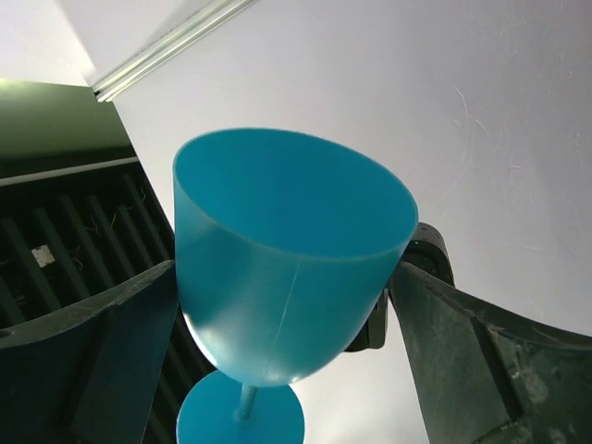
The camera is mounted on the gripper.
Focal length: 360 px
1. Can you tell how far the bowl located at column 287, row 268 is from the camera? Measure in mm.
97
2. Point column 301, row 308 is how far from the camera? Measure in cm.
10.6
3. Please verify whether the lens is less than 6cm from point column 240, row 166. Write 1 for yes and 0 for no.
0
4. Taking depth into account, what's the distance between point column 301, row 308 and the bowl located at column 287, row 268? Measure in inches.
0.6
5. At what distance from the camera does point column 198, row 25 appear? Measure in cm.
60.5
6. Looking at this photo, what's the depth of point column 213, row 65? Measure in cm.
67.5
